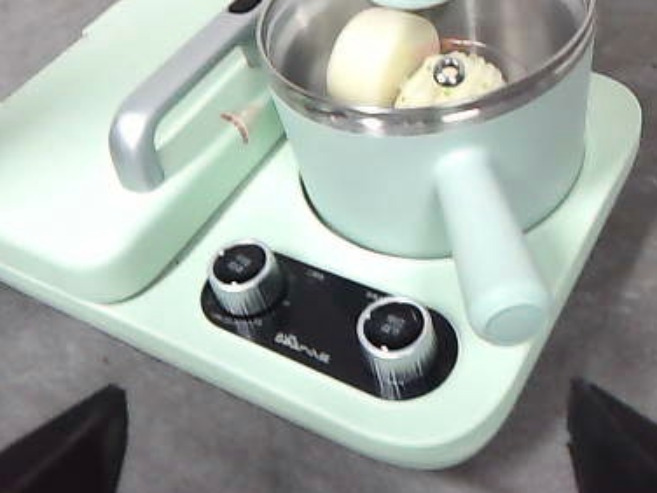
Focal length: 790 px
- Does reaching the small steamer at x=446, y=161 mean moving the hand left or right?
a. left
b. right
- b
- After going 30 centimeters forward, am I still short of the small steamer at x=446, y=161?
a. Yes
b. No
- b
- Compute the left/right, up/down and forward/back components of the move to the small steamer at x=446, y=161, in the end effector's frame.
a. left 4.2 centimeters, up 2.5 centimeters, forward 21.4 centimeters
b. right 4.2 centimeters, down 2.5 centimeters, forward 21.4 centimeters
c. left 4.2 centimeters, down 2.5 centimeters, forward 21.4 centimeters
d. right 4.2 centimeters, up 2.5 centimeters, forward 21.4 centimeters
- b
